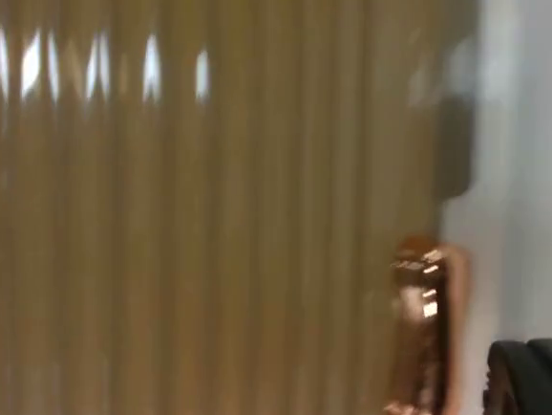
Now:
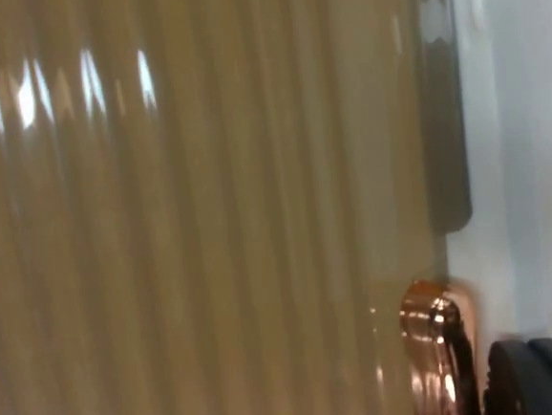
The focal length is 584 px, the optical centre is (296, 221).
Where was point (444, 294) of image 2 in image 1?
[435, 252]
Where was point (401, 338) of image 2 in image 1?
[389, 288]
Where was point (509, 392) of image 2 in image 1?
on the gripper
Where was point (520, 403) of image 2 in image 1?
on the gripper
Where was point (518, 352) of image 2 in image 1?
on the gripper
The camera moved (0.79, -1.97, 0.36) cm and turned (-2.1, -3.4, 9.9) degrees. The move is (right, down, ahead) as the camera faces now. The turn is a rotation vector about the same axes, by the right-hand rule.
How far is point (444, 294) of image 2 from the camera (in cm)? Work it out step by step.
Same point in image 1: (435, 252)
Lens distortion: small
Without the rotation = (435, 252) rotated by (2.1, 3.4, -9.9) degrees = (473, 203)
Disparity in y = 203 − 294 = -91 px
Pixels from centre = 203 − 221 = -18 px
Depth = (focal length × move down − pixels from centre × move ahead) / disparity = (584 × (-1.97) − (-18) × 0.36) / (-91) = (-1150.48 − (-6.48)) / (-91) = -1144 / (-91) = 12.6 cm
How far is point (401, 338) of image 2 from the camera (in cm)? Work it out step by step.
Same point in image 1: (389, 288)
Lens distortion: small
Without the rotation = (389, 288) rotated by (2.1, 3.4, -9.9) degrees = (433, 247)
Disparity in y = 247 − 338 = -91 px
Pixels from centre = 247 − 221 = 26 px
Depth = (focal length × move down − pixels from centre × move ahead) / disparity = (584 × (-1.97) − 26 × 0.36) / (-91) = (-1150.48 − 9.36) / (-91) = -1159.84 / (-91) = 12.7 cm
